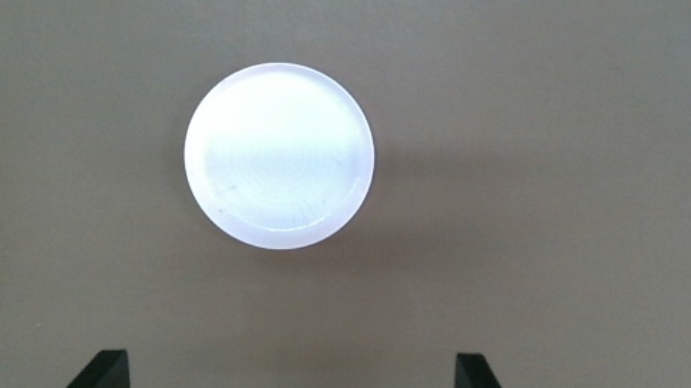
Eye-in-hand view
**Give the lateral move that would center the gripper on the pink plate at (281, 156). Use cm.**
Left: 3.8 cm.

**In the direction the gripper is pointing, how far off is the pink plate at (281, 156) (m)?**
Approx. 0.387 m.

